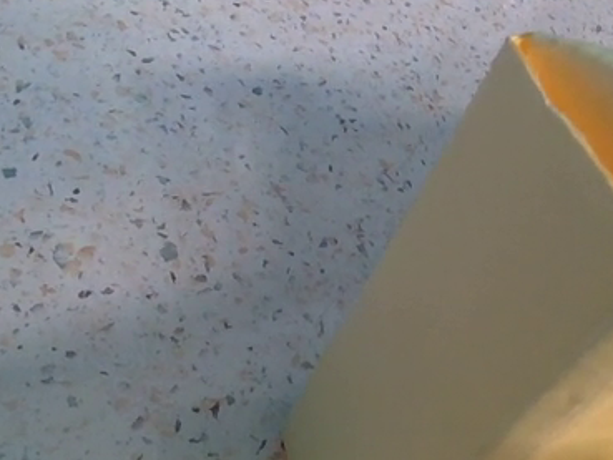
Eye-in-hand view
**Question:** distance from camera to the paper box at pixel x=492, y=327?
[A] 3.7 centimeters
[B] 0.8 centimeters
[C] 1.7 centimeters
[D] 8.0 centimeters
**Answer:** D

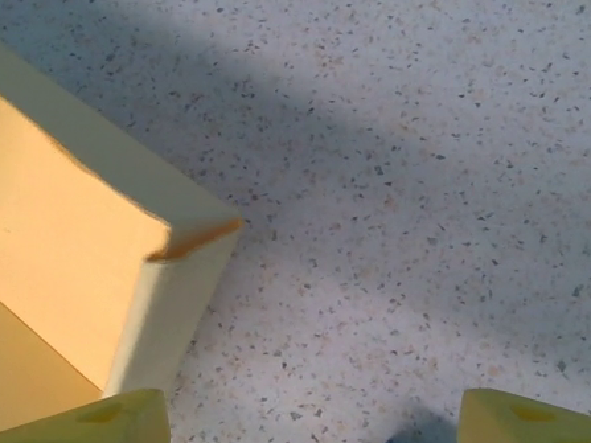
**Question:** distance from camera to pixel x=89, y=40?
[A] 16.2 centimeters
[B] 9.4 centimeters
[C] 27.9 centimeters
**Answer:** C

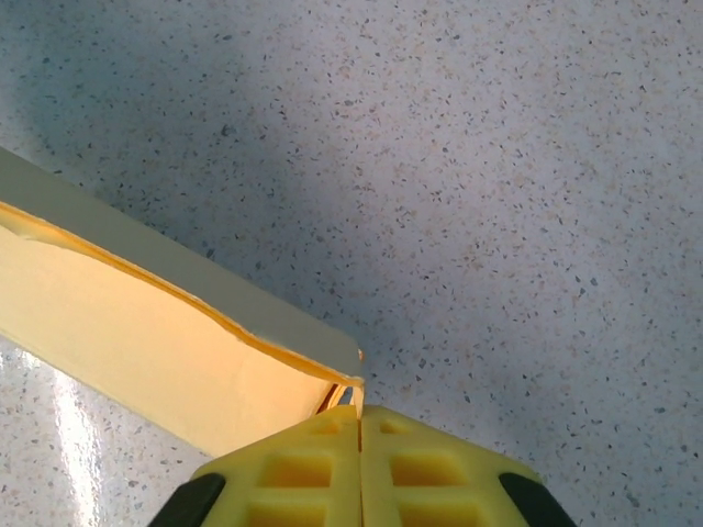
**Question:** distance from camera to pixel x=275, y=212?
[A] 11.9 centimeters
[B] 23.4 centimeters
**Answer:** B

